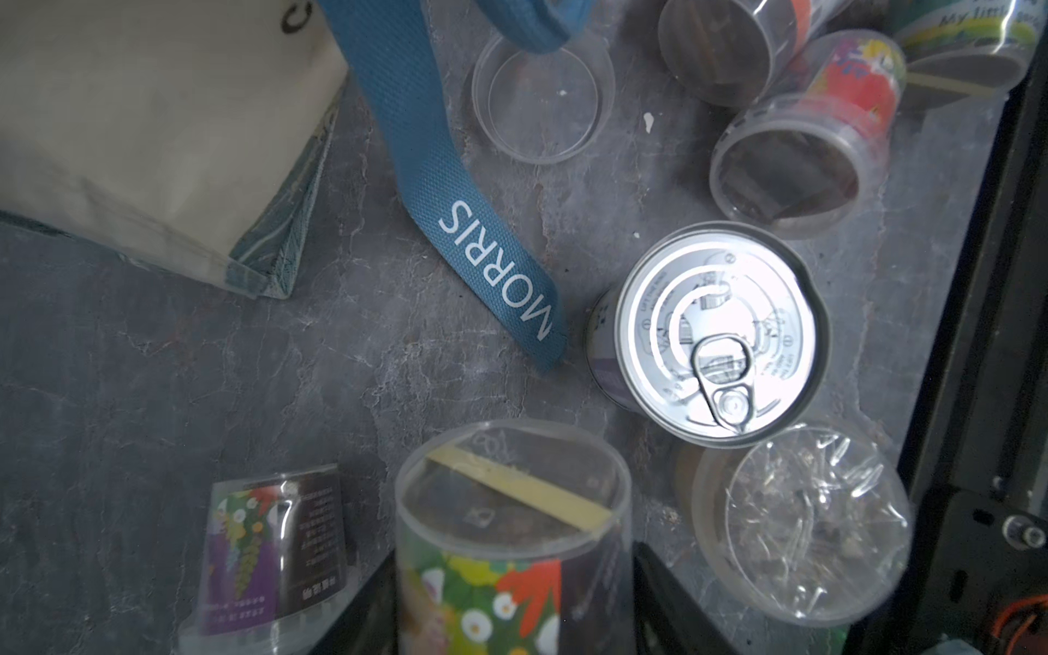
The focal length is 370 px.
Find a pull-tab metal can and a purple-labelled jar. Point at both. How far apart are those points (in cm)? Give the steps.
Pull-tab metal can: at (714, 335), depth ≈ 13.5 cm
Purple-labelled jar: at (273, 544), depth ≈ 16.5 cm
Gap across the image ≈ 20.3 cm
Depth gap = 16.5 - 13.5 = 3.0 cm
Distance = sqrt(gap across the image^2 + depth gap^2) = sqrt(20.3^2 + 3.0^2) = 20.5 cm
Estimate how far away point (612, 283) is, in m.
0.215
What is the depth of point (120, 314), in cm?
22.4
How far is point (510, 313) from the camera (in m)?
0.216
